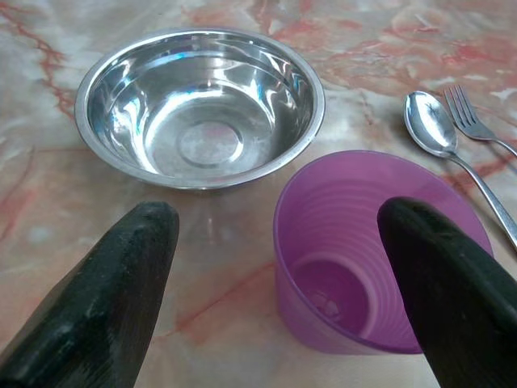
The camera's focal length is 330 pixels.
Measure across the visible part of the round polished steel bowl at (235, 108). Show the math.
Physical size: about 14.5 cm
Opposite edges: (75, 108), (324, 108)
Apparent size = 324 - 75 = 249 px
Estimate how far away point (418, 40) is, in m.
0.339
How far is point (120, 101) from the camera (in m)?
0.213
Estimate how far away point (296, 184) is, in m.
0.125
